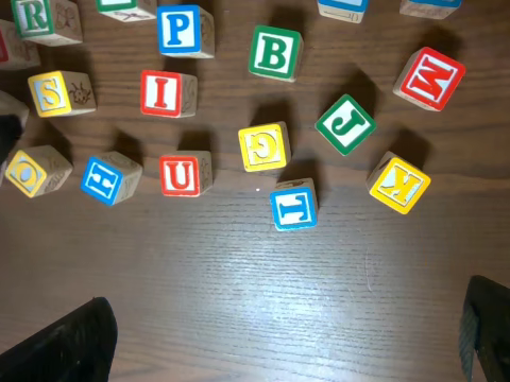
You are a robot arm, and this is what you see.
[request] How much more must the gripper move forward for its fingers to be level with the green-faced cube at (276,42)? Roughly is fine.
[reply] About 17 cm.
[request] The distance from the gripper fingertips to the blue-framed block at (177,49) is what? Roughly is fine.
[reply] About 20 cm.
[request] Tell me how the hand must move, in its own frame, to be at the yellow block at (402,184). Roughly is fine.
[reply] 8 cm to the right, then 2 cm down, then 14 cm forward.
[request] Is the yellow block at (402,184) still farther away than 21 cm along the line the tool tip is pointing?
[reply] No.
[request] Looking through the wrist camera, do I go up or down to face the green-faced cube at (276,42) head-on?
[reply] Up.
